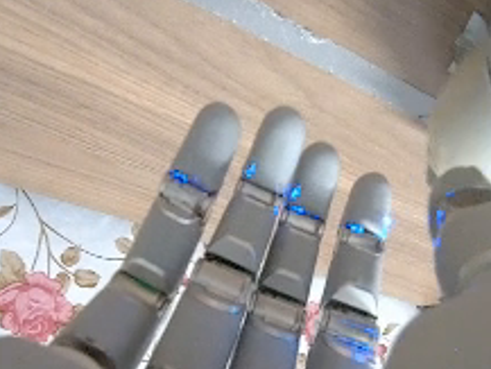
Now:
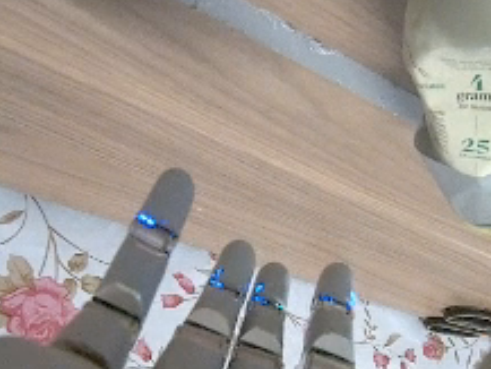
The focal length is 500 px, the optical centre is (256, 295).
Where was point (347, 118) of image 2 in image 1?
[340, 108]
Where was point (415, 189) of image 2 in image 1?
[410, 178]
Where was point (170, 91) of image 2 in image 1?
[159, 82]
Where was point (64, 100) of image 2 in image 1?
[50, 93]
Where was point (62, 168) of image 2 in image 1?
[51, 161]
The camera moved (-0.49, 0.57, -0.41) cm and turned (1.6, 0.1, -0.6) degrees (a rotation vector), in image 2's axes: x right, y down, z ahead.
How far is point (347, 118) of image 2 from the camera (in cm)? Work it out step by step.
Match in image 1: (340, 108)
Lens distortion: small, but non-square pixels can throw off triangulation
Depth by eye: about 30.5 cm
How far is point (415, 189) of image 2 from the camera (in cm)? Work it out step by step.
Match in image 1: (410, 178)
Lens distortion: small, but non-square pixels can throw off triangulation
Depth by eye: about 36.7 cm
